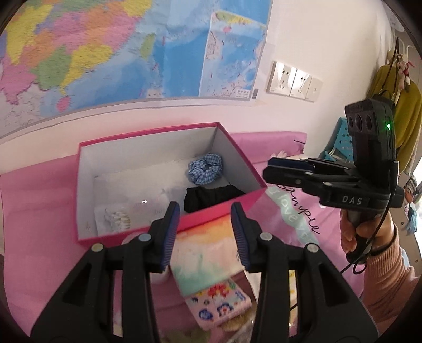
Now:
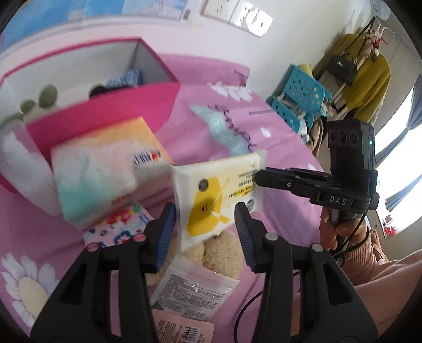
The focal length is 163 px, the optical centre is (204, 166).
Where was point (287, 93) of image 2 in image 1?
[337, 148]
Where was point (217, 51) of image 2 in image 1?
[280, 124]
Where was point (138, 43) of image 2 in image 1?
[217, 128]
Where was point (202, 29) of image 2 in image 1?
[268, 105]
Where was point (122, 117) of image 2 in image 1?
[221, 215]
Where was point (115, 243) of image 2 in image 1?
[221, 309]
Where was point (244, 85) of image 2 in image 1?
[301, 150]
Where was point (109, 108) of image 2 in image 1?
[214, 213]
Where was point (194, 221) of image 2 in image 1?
hidden
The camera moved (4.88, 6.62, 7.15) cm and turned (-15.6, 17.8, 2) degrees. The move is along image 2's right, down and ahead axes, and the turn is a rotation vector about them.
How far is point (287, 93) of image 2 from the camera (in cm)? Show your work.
Match in image 1: (337, 148)
Lens distortion: too large to triangulate
Depth by eye ≈ 70.2 cm
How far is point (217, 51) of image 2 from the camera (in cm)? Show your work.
Match in image 1: (280, 124)
Lens distortion: too large to triangulate
Depth by eye ≈ 37.8 cm
